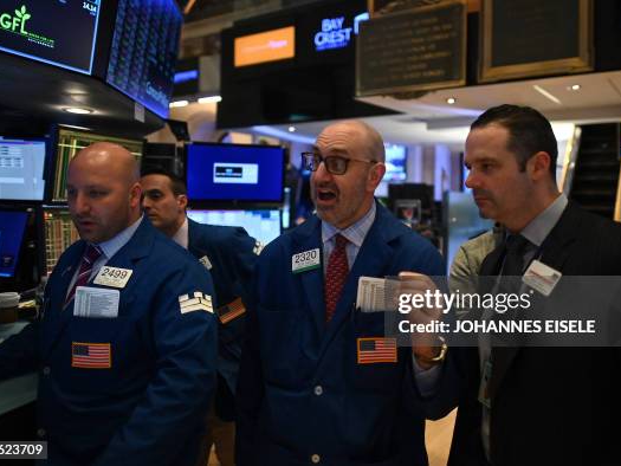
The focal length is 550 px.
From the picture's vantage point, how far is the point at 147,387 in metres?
1.60

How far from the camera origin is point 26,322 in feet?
7.58

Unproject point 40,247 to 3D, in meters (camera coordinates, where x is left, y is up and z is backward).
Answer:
(1.17, -0.06, -2.41)

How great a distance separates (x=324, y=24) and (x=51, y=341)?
9134 mm

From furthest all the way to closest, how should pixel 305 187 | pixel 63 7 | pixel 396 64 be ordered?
pixel 305 187, pixel 396 64, pixel 63 7

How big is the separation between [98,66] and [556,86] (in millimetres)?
5983

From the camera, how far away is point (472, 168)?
1.53 m

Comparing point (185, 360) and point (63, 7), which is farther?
point (63, 7)

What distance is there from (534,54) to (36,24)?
5.31 metres

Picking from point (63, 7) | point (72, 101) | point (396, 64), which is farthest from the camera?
point (396, 64)

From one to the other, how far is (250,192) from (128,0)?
174cm

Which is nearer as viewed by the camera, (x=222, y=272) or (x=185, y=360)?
(x=185, y=360)

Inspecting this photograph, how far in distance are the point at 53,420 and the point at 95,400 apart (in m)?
0.16

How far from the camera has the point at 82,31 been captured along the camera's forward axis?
7.77 ft

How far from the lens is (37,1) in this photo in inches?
85.1

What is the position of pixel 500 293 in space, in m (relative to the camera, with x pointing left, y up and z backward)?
(-0.50, -0.16, -1.44)

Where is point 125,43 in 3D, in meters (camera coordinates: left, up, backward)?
(0.90, 0.92, -2.69)

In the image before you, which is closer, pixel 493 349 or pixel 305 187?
pixel 493 349

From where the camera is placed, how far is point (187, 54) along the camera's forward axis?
13.6m

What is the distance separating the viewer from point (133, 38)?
9.14ft

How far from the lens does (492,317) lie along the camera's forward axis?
1430mm

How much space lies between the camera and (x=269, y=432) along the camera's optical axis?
1686 millimetres

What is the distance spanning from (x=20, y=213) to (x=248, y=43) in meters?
8.96
